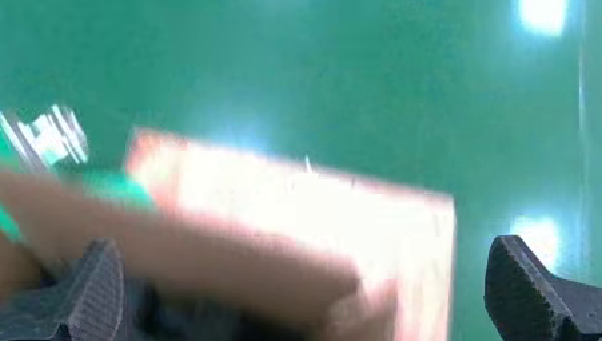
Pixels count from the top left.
does the point at (x=483, y=108) exceed 30 centimetres in distance from the camera
Write 1 for yes and 0 for no. 1
Estimate, in the real 3D scene, the distance from the point at (x=28, y=10) to the point at (x=589, y=274). A rough figure will do. Say it as you would aloud. fifty-four centimetres
what is distance between the point at (x=470, y=119) and the point at (x=557, y=91)
A rough figure will do. Say it as you would aloud. nine centimetres
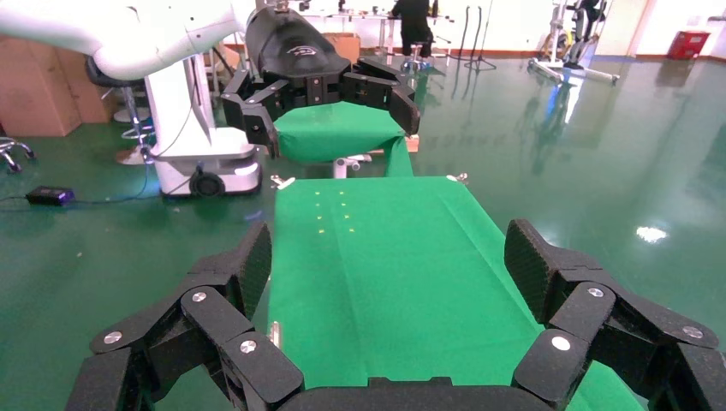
does the point at (x=266, y=32) exceed 80 centimetres in distance from the camera
Write 1 for yes and 0 for no. 0
Estimate, in the real 3D scene, the distance from the point at (x=175, y=89) to the point at (x=17, y=131). A rough figure will do. Say it as you would aloud. one hundred seventy-two centimetres
what is distance between the point at (x=398, y=95) and the point at (x=266, y=32)
A rough figure will do. Say it as you would aloud. fifteen centimetres
